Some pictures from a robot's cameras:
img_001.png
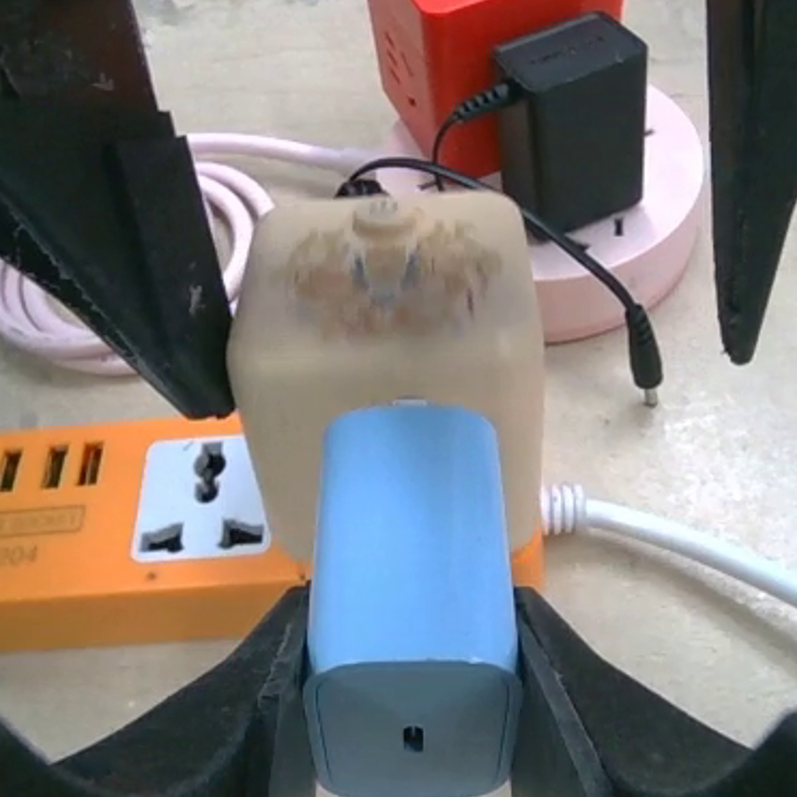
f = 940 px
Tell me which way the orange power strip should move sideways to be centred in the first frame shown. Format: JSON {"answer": "right"}
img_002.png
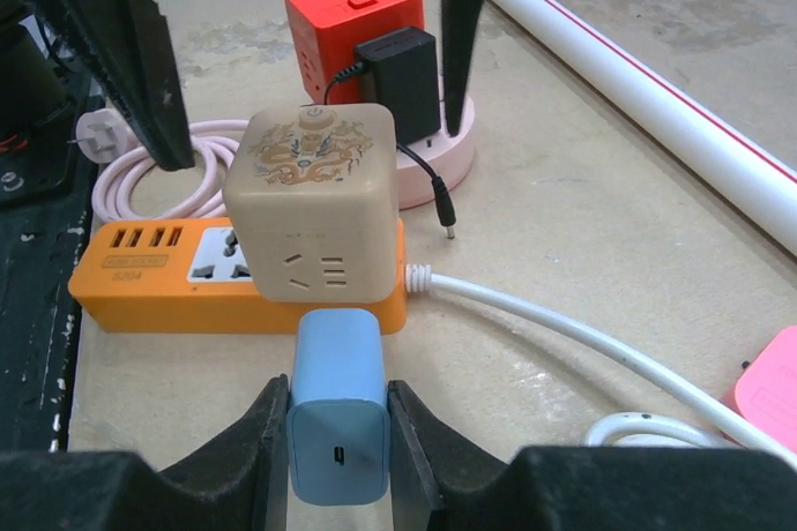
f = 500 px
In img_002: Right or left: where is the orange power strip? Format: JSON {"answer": "left"}
